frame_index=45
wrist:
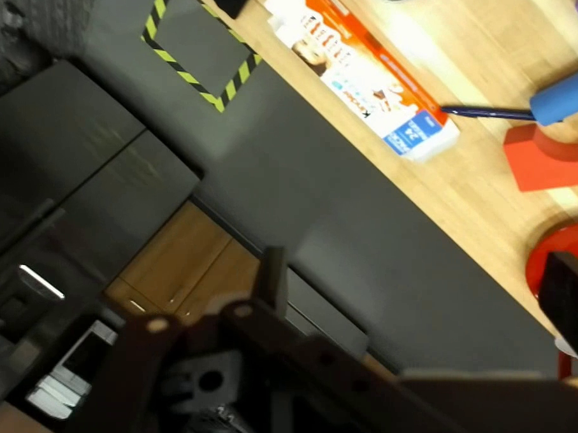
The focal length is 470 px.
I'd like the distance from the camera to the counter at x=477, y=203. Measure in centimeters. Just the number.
65.4
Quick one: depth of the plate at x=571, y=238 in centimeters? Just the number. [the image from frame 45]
59.5
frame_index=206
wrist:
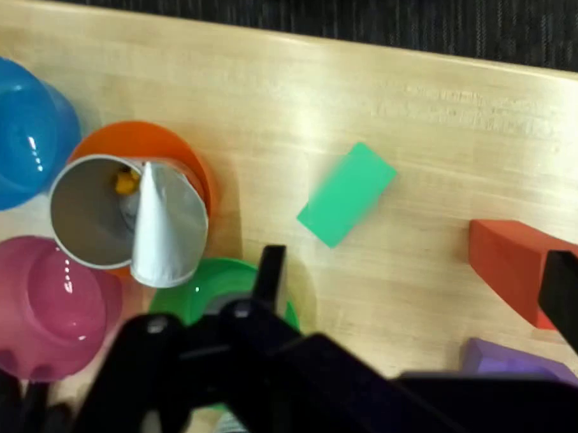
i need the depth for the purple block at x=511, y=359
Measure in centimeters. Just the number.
33.5
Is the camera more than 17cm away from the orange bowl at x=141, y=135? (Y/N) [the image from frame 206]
Y.
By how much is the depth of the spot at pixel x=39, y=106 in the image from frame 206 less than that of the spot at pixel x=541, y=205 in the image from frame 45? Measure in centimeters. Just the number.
18.9
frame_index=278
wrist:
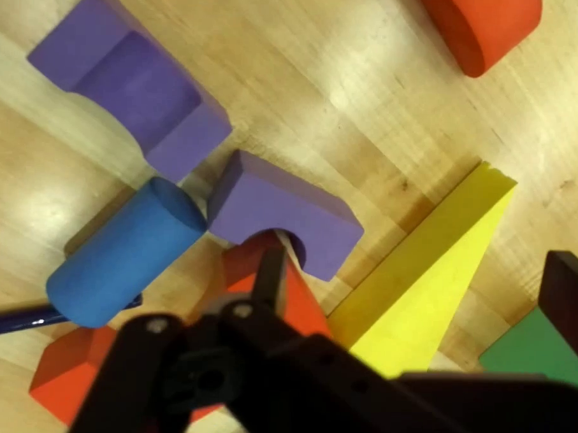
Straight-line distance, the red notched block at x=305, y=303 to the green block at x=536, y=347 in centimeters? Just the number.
20.4
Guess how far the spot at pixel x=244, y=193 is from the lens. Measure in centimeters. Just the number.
22.7
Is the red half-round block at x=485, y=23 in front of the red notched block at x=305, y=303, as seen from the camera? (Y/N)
Y.
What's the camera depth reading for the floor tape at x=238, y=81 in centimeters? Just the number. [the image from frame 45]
195.4
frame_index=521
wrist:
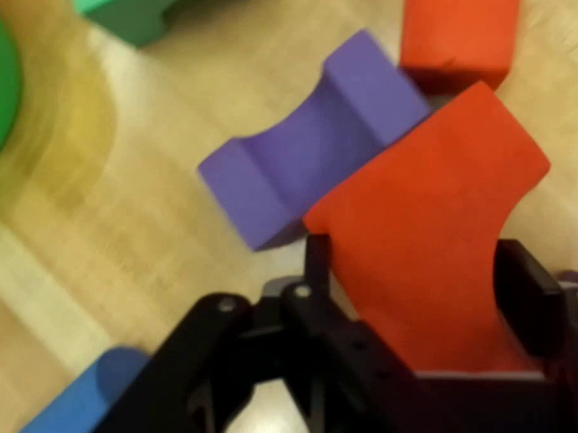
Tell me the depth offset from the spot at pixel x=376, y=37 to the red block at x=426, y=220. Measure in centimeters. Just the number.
-4.3
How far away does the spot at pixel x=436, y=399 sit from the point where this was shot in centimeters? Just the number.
7.6
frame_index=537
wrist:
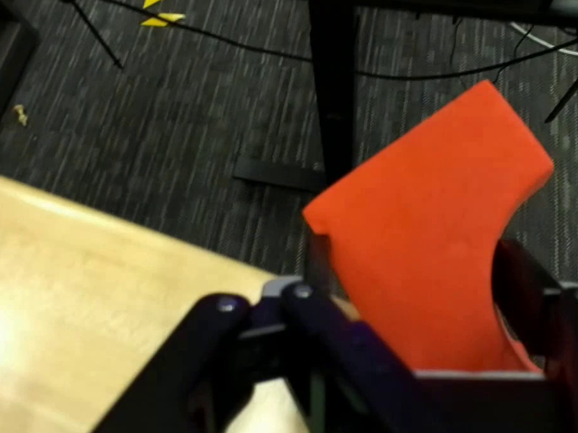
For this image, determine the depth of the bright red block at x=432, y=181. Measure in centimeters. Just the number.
14.9
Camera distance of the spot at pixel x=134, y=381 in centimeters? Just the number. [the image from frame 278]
9.1
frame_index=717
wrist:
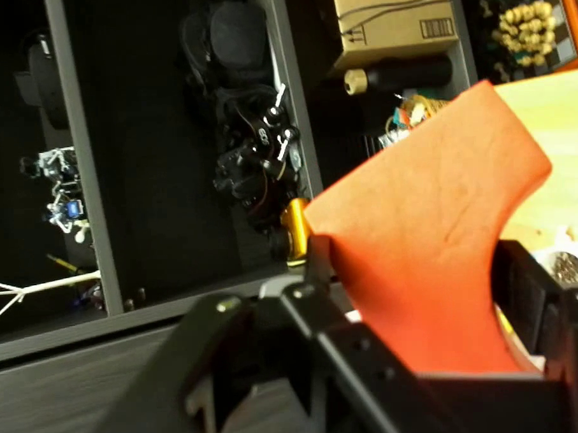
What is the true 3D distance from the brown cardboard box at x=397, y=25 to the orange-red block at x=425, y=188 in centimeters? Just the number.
99.1
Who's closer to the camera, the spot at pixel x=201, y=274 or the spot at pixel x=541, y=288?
spot at pixel x=541, y=288
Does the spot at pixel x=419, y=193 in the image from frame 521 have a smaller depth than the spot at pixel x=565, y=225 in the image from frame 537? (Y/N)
Y.
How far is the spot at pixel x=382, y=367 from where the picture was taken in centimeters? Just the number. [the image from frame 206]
38.4
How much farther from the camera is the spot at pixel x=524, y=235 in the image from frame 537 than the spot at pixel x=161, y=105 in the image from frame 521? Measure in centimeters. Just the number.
92.6
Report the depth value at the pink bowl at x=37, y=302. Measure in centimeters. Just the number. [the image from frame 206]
43.5
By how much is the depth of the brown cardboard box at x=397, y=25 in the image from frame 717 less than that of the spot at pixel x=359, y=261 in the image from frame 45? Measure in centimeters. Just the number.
140.2
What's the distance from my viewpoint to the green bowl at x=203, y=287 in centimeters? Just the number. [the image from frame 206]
39.9
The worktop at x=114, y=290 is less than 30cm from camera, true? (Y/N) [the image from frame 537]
Y.
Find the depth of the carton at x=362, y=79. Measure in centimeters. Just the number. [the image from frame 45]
56.2
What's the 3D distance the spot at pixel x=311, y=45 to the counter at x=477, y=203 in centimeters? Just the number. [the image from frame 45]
32.2
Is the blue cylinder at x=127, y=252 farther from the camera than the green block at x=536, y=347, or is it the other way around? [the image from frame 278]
green block
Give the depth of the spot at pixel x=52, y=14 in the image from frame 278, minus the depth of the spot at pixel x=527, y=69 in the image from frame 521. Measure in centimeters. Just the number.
4.1
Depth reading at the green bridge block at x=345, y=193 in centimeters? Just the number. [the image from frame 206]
33.3
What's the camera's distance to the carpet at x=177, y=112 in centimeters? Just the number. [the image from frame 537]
148.3
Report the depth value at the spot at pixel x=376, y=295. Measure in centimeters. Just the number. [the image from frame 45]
257.4
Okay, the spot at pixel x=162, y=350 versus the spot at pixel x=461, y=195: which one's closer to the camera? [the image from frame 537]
spot at pixel x=162, y=350
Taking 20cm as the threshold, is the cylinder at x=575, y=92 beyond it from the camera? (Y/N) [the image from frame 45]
Y.
